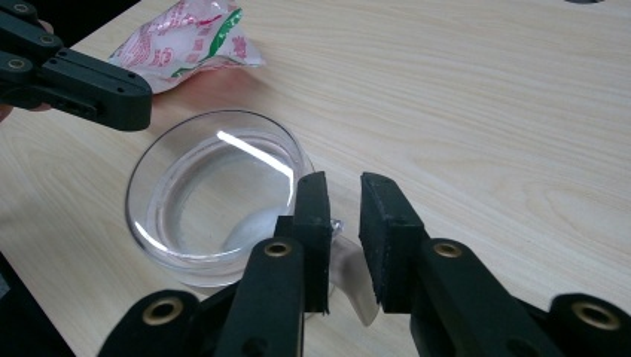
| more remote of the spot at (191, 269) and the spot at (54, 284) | spot at (54, 284) |
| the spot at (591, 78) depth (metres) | 0.263 |
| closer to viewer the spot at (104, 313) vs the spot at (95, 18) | spot at (104, 313) |
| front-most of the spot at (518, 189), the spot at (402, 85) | spot at (518, 189) |
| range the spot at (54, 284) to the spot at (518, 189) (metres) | 0.342 |
